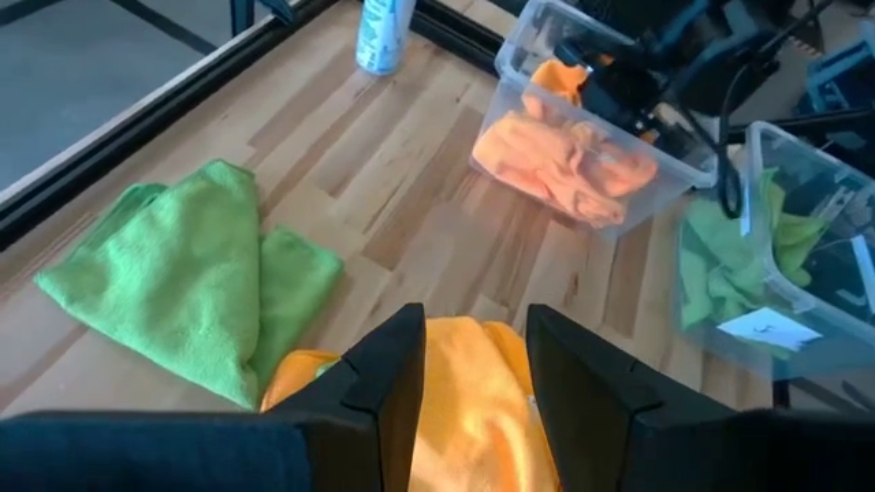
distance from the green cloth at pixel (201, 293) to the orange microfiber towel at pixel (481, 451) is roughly 249 millimetres
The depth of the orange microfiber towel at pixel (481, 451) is 323 millimetres.
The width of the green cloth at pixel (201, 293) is 200 millimetres.
